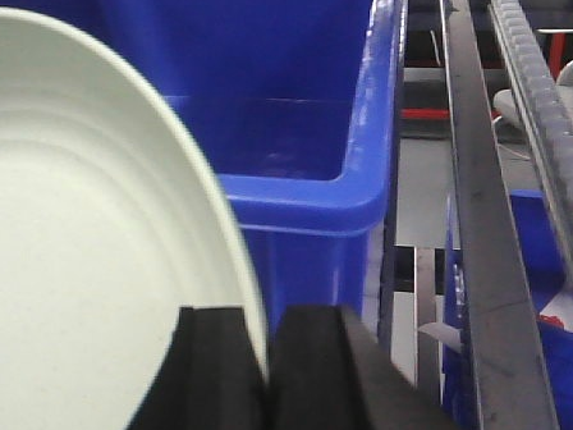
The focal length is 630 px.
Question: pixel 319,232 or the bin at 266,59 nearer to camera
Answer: pixel 319,232

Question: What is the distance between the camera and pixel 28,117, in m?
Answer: 0.181 m

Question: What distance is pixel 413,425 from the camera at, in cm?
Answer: 8.2 cm

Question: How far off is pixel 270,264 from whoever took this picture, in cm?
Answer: 26.4 cm

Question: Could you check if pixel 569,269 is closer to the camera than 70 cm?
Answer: yes

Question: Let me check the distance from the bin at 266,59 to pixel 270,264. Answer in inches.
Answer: 19.7 in

